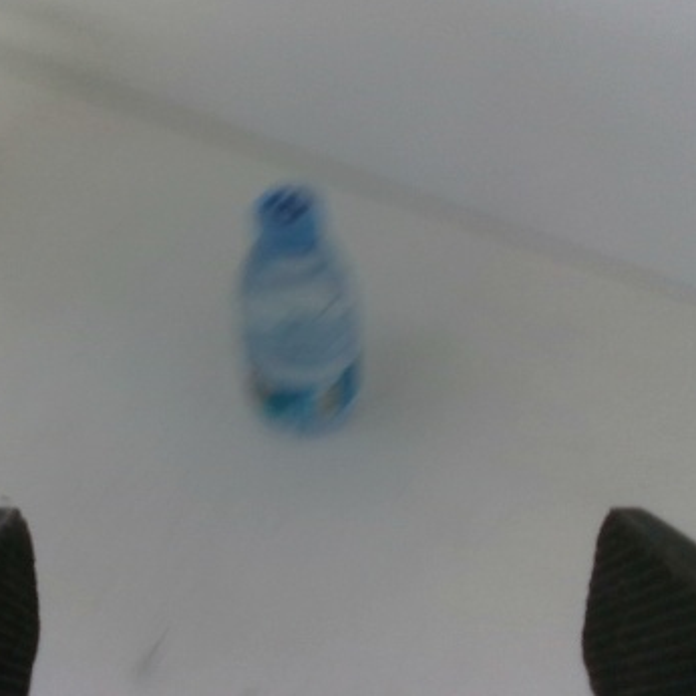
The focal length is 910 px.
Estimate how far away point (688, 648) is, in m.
0.093
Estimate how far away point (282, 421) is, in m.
0.520
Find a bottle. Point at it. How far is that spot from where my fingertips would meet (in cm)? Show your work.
Where the fingertips would meet: pixel (314, 574), depth: about 11.9 cm
Bottle: pixel (300, 322), depth: about 45.9 cm
Ahead = object depth - fingertip depth = 45.9 - 11.9 = 34.0 cm
Right of the fingertips: about 1.2 cm
Down from the fingertips: about -3.6 cm
Straight-line distance = sqrt(ahead^2 + right^2 + down^2) = sqrt(34.0^2 + 1.2^2 + (-3.6)^2) = 34.2 cm
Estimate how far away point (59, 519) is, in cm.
49.5
